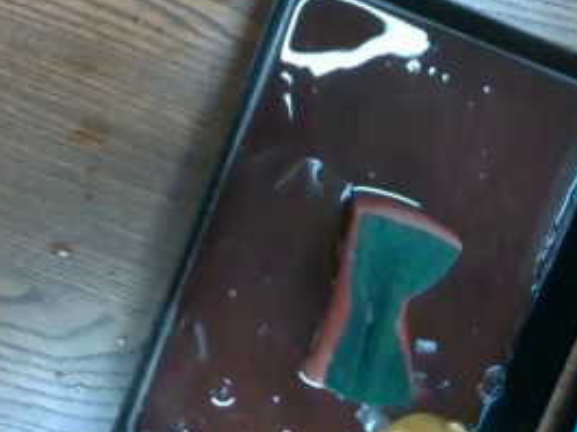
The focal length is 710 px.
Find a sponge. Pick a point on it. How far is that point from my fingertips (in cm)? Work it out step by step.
Where the fingertips would meet: at (283, 370), depth ≈ 9.5 cm
Sponge: at (402, 250), depth ≈ 32.7 cm
Ahead = object depth - fingertip depth = 32.7 - 9.5 = 23.2 cm
Right of the fingertips ≈ 5.3 cm
Down from the fingertips ≈ 2.7 cm
Straight-line distance = √(ahead² + right² + down²) = √(23.2² + 5.3² + 2.7²) = 24.0 cm
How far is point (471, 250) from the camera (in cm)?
35.4
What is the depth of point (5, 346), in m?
0.346
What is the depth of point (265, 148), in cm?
34.1
